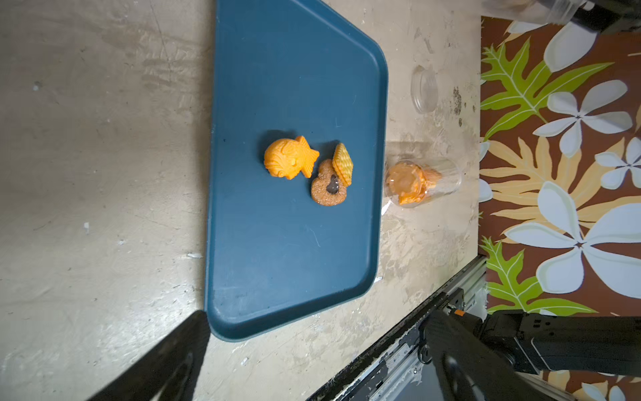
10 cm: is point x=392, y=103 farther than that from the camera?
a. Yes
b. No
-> a
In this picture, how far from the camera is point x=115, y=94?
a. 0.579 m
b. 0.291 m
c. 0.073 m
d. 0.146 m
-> d
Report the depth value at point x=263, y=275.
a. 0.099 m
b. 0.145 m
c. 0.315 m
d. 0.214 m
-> d
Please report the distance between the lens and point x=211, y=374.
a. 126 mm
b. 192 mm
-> b
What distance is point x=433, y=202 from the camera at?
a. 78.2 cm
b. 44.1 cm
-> b
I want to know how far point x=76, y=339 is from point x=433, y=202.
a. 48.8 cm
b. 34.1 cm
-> a
